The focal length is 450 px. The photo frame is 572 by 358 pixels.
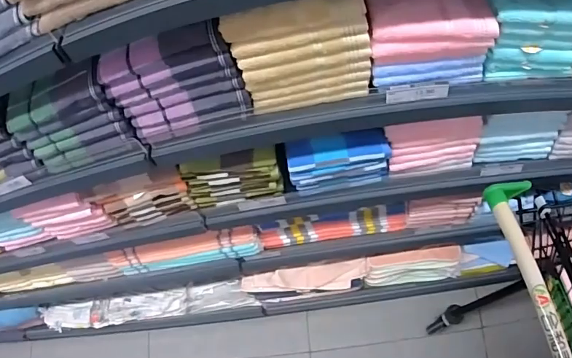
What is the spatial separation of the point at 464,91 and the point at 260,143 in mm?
376

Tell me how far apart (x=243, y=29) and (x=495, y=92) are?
447mm

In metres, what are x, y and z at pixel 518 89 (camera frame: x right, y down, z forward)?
(0.412, -0.178, 0.719)

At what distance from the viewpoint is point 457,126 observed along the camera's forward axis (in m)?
0.85

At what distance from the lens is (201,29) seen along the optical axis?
588 mm

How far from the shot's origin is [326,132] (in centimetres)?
84.9

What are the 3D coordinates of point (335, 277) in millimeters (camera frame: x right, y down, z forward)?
(150, 294, 1325)

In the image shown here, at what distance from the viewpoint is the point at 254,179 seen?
89.4cm

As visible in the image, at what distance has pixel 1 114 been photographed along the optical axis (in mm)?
655

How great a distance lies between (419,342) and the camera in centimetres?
141.5

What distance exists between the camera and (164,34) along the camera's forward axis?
592 mm

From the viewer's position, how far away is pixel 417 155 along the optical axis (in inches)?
35.01

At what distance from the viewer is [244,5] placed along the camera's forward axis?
551 millimetres

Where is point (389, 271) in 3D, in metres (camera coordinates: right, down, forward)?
(0.315, 0.270, 1.311)
